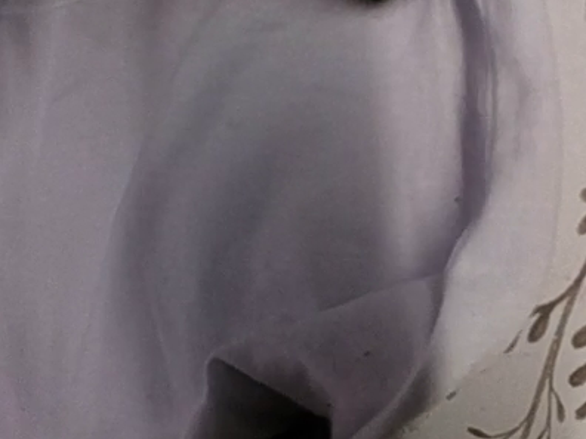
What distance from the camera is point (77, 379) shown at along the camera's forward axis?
132mm

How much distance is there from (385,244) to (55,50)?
0.113 meters

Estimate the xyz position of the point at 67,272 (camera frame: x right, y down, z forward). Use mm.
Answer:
(-64, 16, 134)

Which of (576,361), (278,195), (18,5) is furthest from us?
(18,5)

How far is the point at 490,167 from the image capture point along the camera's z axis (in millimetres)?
86

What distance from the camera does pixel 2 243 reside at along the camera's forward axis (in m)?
0.151

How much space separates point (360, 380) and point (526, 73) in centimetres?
6.7

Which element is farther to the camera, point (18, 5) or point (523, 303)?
point (18, 5)

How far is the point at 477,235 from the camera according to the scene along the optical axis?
8.7 cm

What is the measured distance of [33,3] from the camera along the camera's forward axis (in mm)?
140

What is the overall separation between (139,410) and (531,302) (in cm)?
9.6

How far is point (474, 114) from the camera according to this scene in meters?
0.087

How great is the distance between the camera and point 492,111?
8.5 cm

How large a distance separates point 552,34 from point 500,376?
0.215ft

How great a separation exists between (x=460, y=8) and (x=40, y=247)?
5.11 inches

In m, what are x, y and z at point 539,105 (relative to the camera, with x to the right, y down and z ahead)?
(0.044, -0.020, 0.082)

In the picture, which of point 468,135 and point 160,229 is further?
point 160,229

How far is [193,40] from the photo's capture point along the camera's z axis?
0.112 m

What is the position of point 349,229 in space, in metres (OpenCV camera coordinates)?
(0.011, 0.002, 0.098)

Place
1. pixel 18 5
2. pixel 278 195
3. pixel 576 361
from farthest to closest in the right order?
pixel 18 5
pixel 278 195
pixel 576 361

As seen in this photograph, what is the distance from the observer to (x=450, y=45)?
0.288ft
